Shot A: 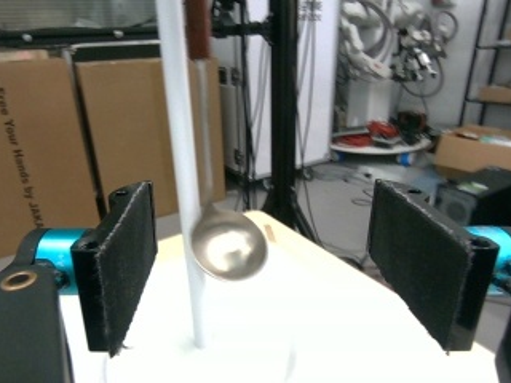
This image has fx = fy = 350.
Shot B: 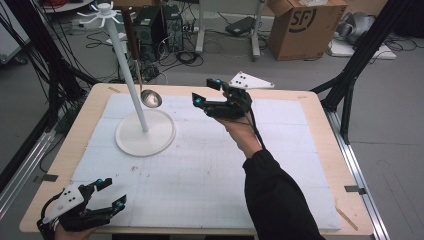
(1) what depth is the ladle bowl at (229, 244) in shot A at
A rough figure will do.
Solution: 12 inches
